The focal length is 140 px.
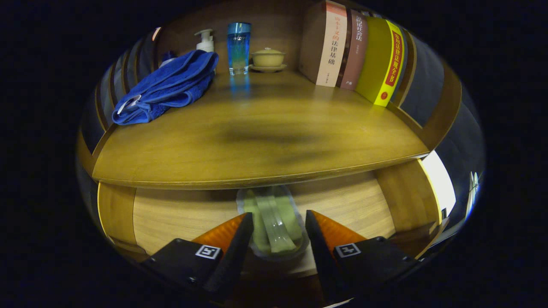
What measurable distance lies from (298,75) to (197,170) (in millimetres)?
299

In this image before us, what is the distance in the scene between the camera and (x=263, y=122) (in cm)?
11.6

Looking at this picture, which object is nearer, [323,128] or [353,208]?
[323,128]

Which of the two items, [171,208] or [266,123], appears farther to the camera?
[171,208]

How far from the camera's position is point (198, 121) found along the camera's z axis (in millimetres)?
115

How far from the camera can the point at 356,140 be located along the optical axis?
110 mm

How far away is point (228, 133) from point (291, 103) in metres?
0.083

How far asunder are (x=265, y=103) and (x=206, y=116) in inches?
2.60

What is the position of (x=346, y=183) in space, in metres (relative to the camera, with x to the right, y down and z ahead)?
(0.118, 0.047, 0.220)

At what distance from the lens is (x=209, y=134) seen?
0.340ft

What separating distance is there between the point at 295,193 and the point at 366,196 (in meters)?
0.132

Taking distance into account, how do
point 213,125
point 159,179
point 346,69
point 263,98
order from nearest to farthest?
point 159,179 → point 213,125 → point 263,98 → point 346,69

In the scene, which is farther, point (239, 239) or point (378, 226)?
point (378, 226)

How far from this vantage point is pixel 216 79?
22.9cm

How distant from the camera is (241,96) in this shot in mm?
157

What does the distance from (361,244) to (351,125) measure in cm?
12.3

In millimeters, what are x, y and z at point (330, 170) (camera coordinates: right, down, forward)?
(34, 8, 87)

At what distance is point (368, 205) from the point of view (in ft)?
0.642

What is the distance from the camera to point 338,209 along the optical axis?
0.191 m

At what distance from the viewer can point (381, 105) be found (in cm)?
18.6

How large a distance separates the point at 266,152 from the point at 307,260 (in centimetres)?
17.2

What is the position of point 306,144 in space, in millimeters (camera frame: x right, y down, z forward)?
(21, -13, 102)

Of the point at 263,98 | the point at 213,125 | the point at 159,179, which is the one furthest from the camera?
the point at 263,98
